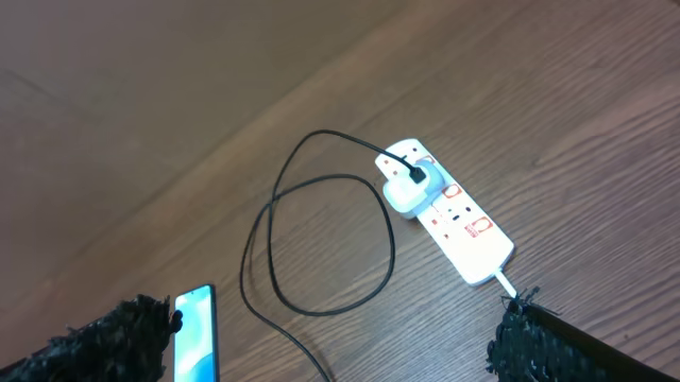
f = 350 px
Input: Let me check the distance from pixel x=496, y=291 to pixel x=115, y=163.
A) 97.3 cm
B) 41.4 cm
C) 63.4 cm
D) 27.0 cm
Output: C
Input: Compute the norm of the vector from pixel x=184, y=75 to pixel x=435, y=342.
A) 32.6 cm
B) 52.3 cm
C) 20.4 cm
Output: B
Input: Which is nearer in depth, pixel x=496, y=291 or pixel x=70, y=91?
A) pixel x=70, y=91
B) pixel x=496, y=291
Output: B
